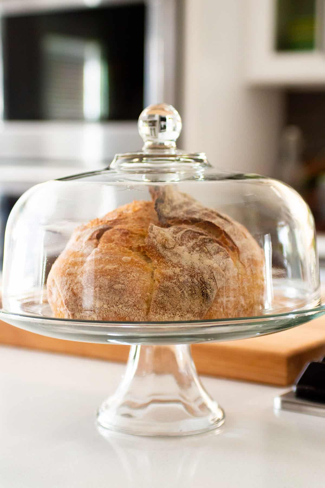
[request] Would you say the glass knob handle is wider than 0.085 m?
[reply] No.
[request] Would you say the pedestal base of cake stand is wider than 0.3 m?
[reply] No.
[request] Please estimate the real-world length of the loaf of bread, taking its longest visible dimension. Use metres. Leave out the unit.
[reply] 0.190
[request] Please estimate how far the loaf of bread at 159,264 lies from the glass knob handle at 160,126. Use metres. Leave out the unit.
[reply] 0.155
